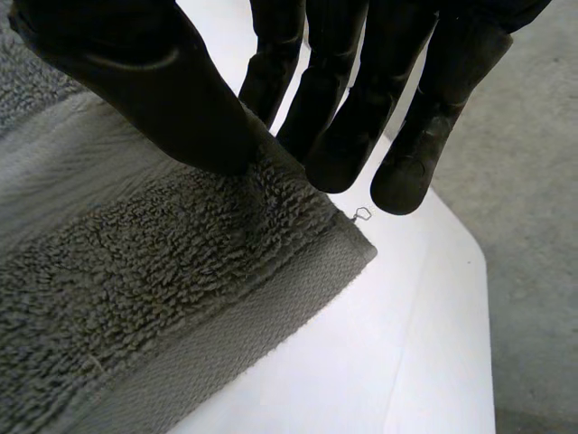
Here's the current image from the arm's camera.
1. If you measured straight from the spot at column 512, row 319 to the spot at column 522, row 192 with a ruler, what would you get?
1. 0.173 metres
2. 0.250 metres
2
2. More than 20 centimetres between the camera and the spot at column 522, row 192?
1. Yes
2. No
1
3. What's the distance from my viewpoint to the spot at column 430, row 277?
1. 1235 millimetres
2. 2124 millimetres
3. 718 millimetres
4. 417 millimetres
4
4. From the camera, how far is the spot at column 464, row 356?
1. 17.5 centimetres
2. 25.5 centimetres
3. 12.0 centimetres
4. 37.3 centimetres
4
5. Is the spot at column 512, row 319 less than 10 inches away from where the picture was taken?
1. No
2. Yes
1
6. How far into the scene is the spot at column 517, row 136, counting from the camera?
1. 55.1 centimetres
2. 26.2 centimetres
1
